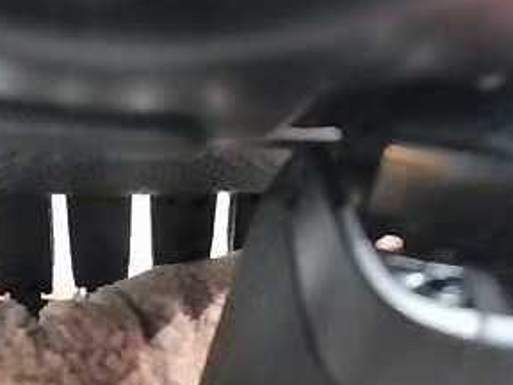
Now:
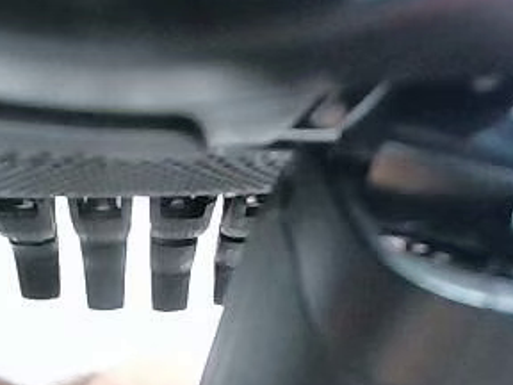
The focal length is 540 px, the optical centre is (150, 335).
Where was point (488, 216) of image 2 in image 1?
on the gripper
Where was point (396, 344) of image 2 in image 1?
on the gripper
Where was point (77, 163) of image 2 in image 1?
on the gripper
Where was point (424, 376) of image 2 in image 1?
on the gripper
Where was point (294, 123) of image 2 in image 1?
on the gripper
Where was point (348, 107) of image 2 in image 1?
on the gripper
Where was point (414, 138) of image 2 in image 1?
on the gripper
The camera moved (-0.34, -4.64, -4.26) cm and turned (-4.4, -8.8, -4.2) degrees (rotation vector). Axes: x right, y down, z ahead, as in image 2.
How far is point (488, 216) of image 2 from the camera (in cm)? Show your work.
In image 1: it moves with the camera, so can't triangulate
Depth: about 6.2 cm
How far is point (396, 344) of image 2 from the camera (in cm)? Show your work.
In image 1: it moves with the camera, so can't triangulate
Depth: about 6.1 cm
